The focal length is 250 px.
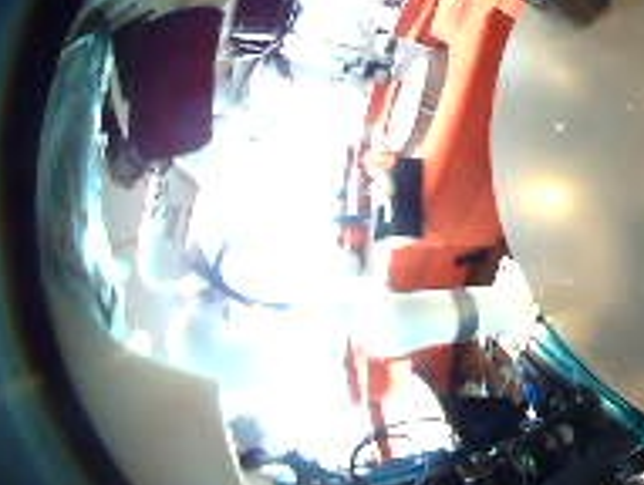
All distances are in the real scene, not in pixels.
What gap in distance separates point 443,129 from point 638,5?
0.855 metres

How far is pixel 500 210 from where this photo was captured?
368 millimetres

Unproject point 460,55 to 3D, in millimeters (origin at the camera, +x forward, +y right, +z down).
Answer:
(766, 456, -771)

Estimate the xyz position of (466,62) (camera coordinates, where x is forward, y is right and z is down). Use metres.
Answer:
(0.709, 0.453, -0.691)

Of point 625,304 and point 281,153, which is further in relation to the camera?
point 281,153

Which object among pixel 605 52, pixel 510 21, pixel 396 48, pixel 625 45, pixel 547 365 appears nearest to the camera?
pixel 625 45

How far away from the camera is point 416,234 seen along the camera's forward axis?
1.037 metres

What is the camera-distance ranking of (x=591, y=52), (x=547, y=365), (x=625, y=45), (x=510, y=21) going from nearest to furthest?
(x=625, y=45) → (x=591, y=52) → (x=547, y=365) → (x=510, y=21)

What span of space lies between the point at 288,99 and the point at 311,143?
35.59 inches

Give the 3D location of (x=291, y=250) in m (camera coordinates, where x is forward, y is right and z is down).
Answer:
(4.648, -0.502, 0.139)

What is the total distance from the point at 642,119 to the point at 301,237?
4661mm

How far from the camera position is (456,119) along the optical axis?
79.0 centimetres

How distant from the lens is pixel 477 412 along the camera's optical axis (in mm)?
405

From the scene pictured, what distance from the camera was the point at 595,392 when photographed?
0.208 meters

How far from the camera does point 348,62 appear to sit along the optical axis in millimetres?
4360

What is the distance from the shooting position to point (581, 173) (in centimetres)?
18.7

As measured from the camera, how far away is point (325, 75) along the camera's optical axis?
177.25 inches

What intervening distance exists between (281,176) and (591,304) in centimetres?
492.0

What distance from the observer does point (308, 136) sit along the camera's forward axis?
4795 mm

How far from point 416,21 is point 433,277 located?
2.785 m

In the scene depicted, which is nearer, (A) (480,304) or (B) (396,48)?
(A) (480,304)

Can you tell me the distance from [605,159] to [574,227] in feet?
0.332

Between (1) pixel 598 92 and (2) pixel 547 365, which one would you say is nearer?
(1) pixel 598 92
